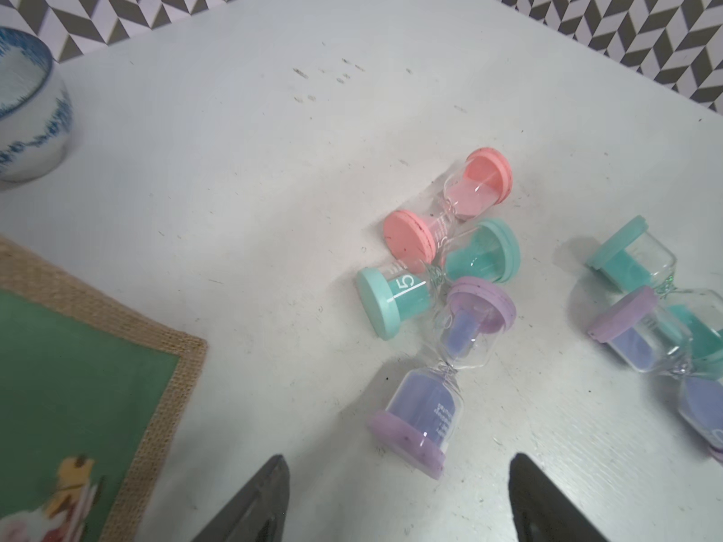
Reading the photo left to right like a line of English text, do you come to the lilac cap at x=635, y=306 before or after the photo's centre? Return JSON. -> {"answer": "after"}
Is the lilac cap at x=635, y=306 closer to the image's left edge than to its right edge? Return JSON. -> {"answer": "no"}
